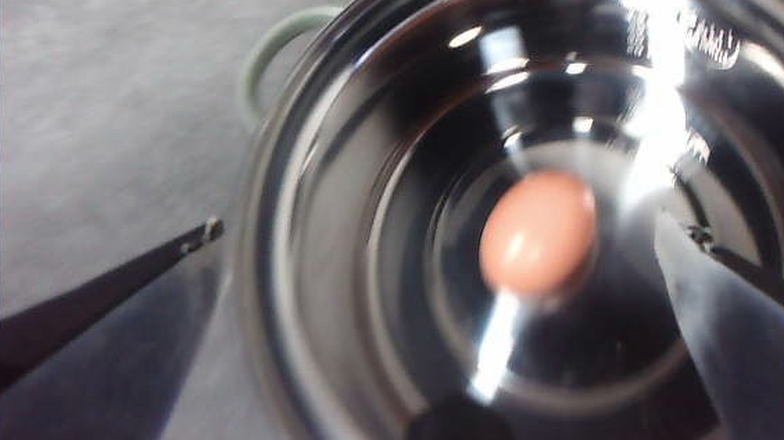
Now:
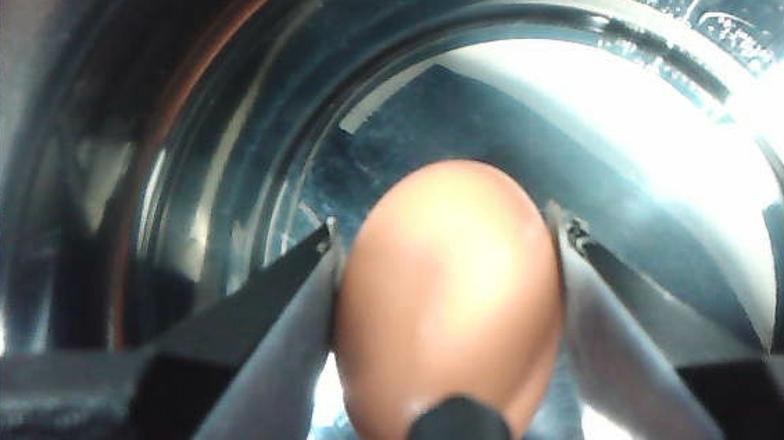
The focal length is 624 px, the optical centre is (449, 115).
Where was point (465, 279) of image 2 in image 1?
[527, 213]
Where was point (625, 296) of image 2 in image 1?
on the gripper
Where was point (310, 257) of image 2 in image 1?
on the gripper
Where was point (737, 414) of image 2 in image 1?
on the gripper
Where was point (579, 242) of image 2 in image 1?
on the gripper
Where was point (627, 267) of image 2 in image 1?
on the gripper
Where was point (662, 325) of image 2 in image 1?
on the gripper
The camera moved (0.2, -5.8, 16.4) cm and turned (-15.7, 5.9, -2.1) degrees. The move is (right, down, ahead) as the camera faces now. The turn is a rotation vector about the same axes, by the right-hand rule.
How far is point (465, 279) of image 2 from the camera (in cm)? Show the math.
Match in image 1: (527, 213)
Lens distortion: small
Without the rotation = (527, 213) rotated by (15.7, -5.9, 2.1) degrees = (461, 42)
Disparity in y = 42 - 279 = -237 px
Pixels from centre = 42 - 115 = -73 px
Depth = (focal length × move down - pixels from centre × move ahead) / disparity = (624 × (-5.8) - (-73) × 16.4) / (-237) = (-3619.2 - (-1197.2)) / (-237) = -2422 / (-237) = 10.2 cm
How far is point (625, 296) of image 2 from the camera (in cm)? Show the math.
Match in image 1: it moves with the camera, so can't triangulate
Estimated depth ≈ 9.9 cm
